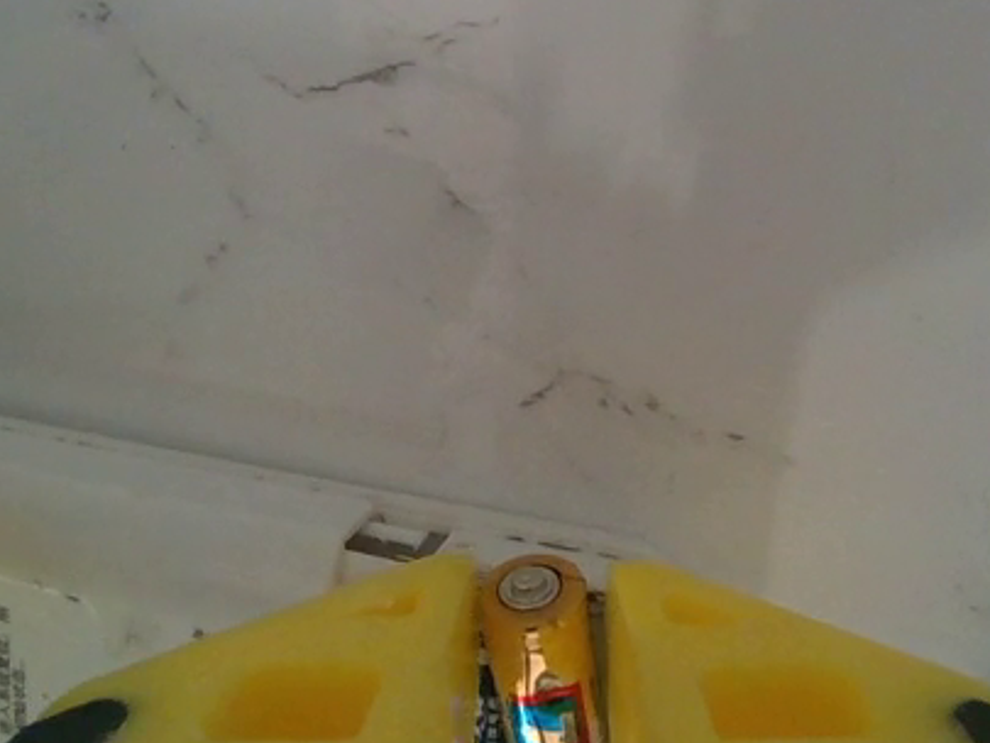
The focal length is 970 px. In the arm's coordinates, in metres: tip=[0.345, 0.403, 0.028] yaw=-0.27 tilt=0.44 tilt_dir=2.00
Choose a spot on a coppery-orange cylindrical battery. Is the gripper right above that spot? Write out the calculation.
Coppery-orange cylindrical battery: pixel (534, 595)
Going straight down, the gripper lands at: (543, 606)
Offset right in the image ~ 0.000 m
Offset up in the image ~ 0.002 m
Image right, in the arm's axes = (cos(yaw), sin(yaw)) = (cos(-0.27), sin(-0.27)) = (0.964, -0.267)
Image up, in the arm's axes = (-sin(yaw), cos(yaw)) = (0.267, 0.964)
Move = offset right * image right + offset up * image up = 0.000 * (0.964, -0.267) + 0.002 * (0.267, 0.964) = (0.001, 0.002) m
Goal = tip + move = (0.345, 0.403) + (0.001, 0.002) = (0.346, 0.405) m
Length of the move = sqrt(0.001**2 + 0.002**2) = 0.002 m
Lined up (within 0.02 m)? 0.002 < 0.02, so yes
